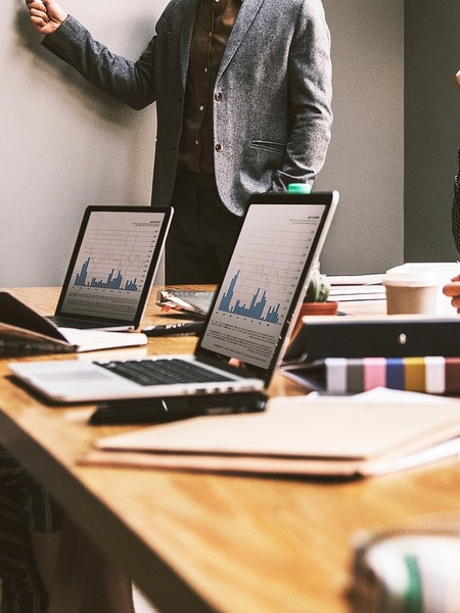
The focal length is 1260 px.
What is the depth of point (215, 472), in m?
1.080
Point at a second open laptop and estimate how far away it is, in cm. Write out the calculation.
Pixel: (230, 318)
Endpoints: (55, 401), (337, 198)
Apparent span = sqrt((337 - 55)^2 + (401 - 198)^2) = 347 px
Actual span: about 39.3 cm
Distance from the camera = focal length * actual span / apparent span = 1260 * 39.3 / 347 = 142.7 cm
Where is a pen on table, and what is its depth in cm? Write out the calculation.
Pixel: (174, 329)
Endpoints: (142, 331), (203, 326)
Apparent span = sqrt((203 - 142)^2 + (331 - 326)^2) = 61 px
Actual span: about 8.8 cm
Distance from the camera = focal length * actual span / apparent span = 1260 * 8.8 / 61 = 181.8 cm
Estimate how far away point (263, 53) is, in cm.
309.5
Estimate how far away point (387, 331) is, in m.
1.356
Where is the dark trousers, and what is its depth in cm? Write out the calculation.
Pixel: (198, 232)
Endpoints: (197, 282), (200, 175)
Apparent span = sqrt((200 - 197)^2 + (282 - 175)^2) = 107 px
Actual span: about 27.5 cm
Distance from the camera = focal length * actual span / apparent span = 1260 * 27.5 / 107 = 323.8 cm
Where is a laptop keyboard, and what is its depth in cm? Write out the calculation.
Pixel: (163, 371)
Endpoints: (96, 363), (233, 379)
Apparent span = sqrt((233 - 96)^2 + (379 - 363)^2) = 138 px
Actual span: about 15.0 cm
Distance from the camera = focal length * actual span / apparent span = 1260 * 15.0 / 138 = 137.0 cm
